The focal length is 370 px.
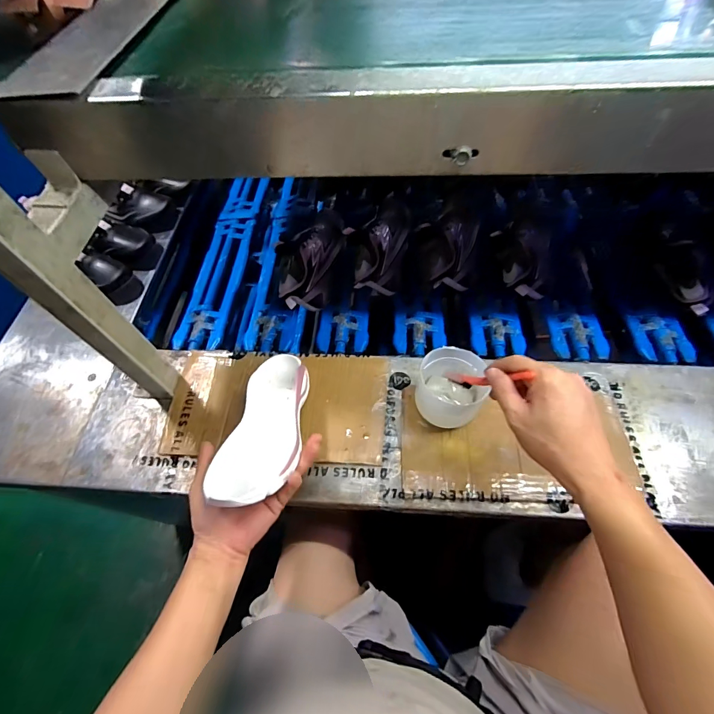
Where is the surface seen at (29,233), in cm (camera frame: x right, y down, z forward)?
(-30.9, -11.6, 34.9)

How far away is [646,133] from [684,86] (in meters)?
0.04

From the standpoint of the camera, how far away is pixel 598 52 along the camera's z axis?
0.33m

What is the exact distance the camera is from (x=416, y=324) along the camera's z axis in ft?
2.21

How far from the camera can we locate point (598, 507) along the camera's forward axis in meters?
0.29

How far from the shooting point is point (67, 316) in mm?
420

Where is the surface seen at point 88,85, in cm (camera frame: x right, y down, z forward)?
(-24.3, -24.6, 33.5)

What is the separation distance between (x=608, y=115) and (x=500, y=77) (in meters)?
0.10

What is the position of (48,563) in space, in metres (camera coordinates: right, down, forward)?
(-0.923, 0.617, 1.108)

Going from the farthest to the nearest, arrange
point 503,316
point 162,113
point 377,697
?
point 503,316 → point 162,113 → point 377,697

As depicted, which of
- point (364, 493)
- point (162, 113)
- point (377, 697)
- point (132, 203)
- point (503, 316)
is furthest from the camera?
point (132, 203)

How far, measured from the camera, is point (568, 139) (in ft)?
1.11

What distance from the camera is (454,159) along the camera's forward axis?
358 mm

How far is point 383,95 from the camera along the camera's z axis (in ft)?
1.04

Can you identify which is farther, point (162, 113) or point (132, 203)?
point (132, 203)

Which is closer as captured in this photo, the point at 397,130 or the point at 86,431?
the point at 397,130

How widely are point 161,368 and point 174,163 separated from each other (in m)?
0.29

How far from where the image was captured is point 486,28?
37.5 centimetres

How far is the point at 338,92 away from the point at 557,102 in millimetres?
187

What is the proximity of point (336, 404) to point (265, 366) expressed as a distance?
0.12m

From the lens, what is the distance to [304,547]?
606mm

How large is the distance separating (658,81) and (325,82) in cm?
27.3
